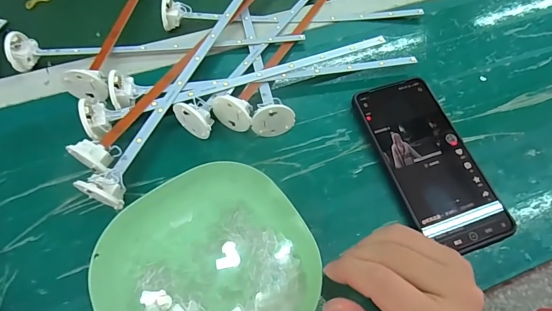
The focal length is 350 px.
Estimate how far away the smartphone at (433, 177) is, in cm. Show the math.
Edges: (378, 87), (481, 248)
True size across the line of sight ≈ 16.8 cm
Size in the image = √((481 - 378)² + (248 - 87)²) = 191 px
Distance = focal length · true size / size in the image = 350 · 16.8 / 191 = 30.8 cm
